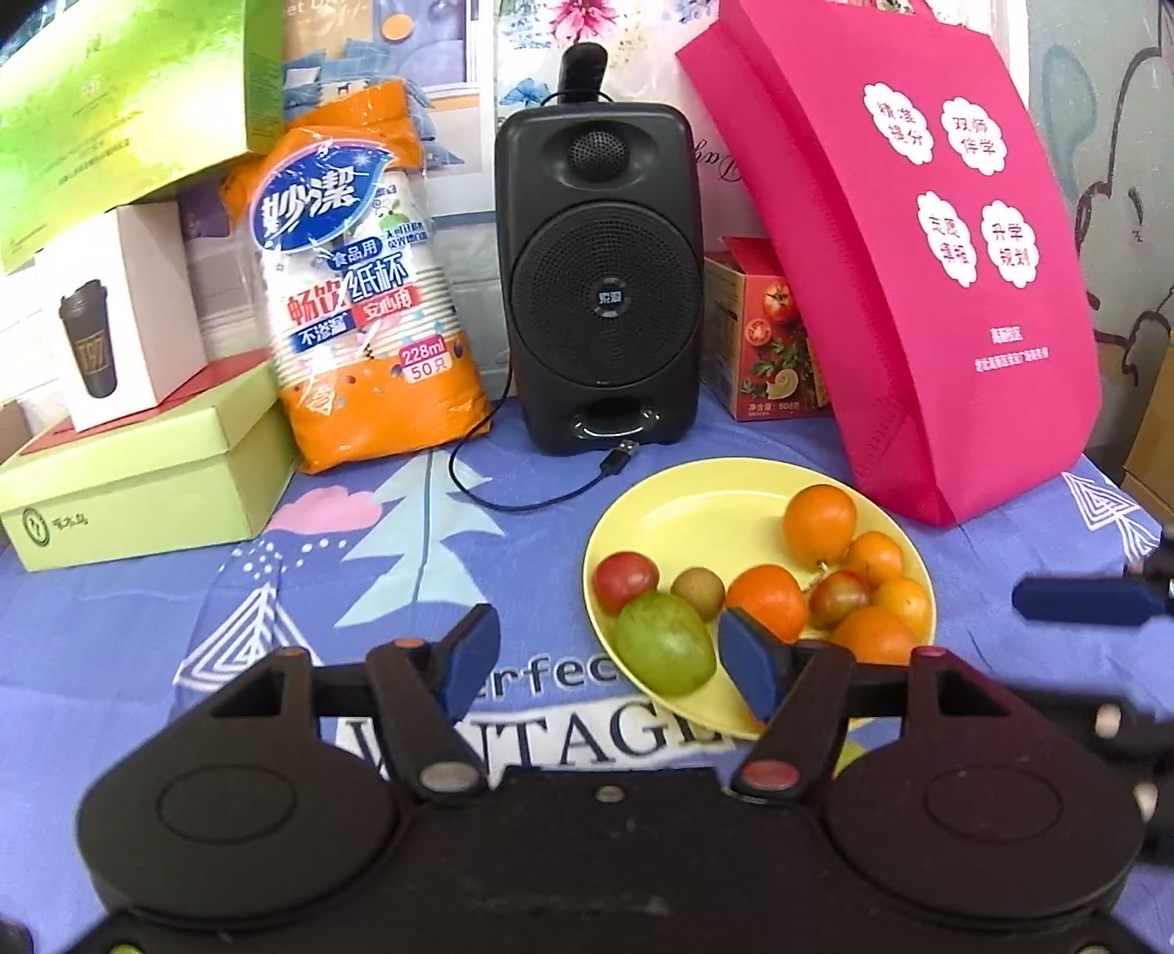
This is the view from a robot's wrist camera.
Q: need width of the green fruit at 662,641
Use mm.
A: 37mm
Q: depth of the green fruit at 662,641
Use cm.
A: 21.9cm
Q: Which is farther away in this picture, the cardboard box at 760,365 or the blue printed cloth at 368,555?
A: the cardboard box
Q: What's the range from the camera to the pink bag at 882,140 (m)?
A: 0.286m
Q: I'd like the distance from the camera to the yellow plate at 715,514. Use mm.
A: 319mm
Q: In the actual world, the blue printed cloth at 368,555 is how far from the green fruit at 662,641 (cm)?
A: 18.3cm
